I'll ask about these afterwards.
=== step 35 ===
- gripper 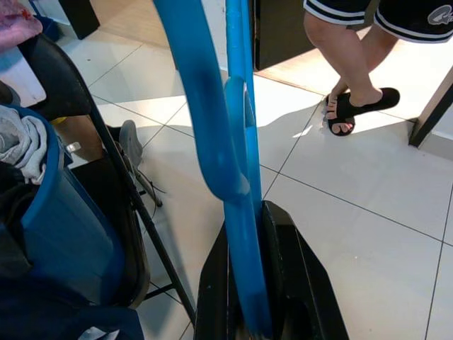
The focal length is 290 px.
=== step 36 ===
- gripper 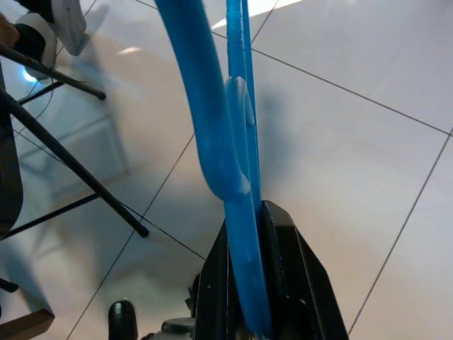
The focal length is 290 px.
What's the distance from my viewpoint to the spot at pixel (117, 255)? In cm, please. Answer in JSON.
{"answer_cm": 72.1}

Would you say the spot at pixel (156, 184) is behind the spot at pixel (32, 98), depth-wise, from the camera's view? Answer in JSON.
{"answer": false}

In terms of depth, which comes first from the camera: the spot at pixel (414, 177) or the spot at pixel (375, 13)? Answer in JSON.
{"answer": "spot at pixel (414, 177)"}

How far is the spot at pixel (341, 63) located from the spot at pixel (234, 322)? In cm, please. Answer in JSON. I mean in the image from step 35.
{"answer_cm": 95.2}

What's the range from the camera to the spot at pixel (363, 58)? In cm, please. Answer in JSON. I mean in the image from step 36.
{"answer_cm": 78.0}

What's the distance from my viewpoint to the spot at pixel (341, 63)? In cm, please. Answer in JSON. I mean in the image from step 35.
{"answer_cm": 87.6}

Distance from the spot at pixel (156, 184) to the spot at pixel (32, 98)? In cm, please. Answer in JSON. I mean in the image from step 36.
{"answer_cm": 52.9}

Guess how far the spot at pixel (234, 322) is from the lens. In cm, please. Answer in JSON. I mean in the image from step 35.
{"answer_cm": 6.2}

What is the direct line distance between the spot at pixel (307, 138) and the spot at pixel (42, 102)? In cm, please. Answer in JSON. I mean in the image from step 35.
{"answer_cm": 92.6}

